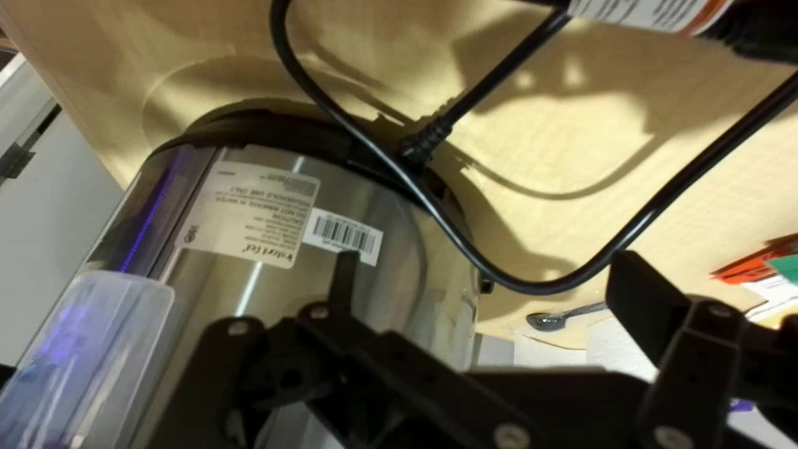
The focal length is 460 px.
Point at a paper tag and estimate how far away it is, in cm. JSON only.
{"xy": [245, 223], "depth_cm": 22.7}
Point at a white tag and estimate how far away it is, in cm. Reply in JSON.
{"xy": [336, 234], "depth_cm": 23.5}
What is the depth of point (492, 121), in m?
0.263
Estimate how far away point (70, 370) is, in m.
0.185
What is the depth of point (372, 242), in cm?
24.3
